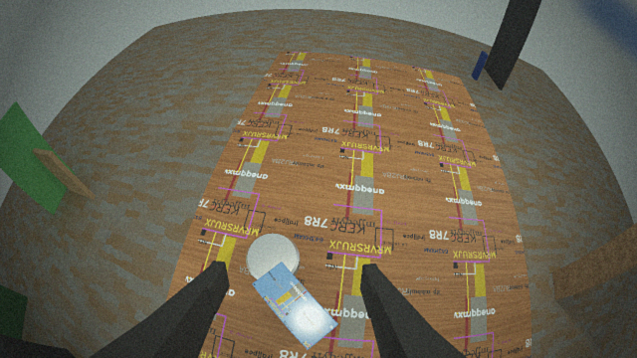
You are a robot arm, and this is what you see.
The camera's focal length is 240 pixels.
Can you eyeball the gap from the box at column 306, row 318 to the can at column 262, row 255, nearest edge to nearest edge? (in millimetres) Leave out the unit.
6
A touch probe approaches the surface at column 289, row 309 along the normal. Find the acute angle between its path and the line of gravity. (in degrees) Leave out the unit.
0
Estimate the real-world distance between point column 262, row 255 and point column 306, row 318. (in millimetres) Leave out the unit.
166
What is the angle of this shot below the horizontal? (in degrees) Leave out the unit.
55
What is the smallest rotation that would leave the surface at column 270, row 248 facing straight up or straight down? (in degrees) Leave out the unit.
0
